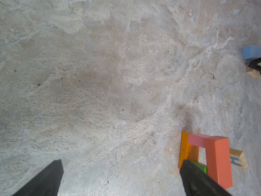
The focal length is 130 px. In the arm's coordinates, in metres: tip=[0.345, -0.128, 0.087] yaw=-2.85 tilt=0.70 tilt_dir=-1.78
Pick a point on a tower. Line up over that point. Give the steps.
Tower: at (207, 153)
Going straight down, the gripper lands at: (97, 143)
Gap right in the picture ~ 0.142 m
Gap up in the picture ~ -0.014 m
Picture right, in the arm's axes = (cos(yaw), sin(yaw)) = (cos(-2.85), sin(-2.85)) = (-0.958, -0.287)
Picture up, in the arm's axes = (-sin(yaw), cos(yaw)) = (0.287, -0.958)
Move = gap right * picture right + gap up * picture up = 0.142 * (-0.958, -0.287) + (-0.014) * (0.287, -0.958) = (-0.140, -0.027) m
New position = tip + move = (0.345, -0.128) + (-0.140, -0.027) = (0.205, -0.155) m
Length of the move = sqrt((-0.140)**2 + (-0.027)**2) = 0.143 m
Lined up to begin with (within 0.02 m)? 0.143 >= 0.02, so no
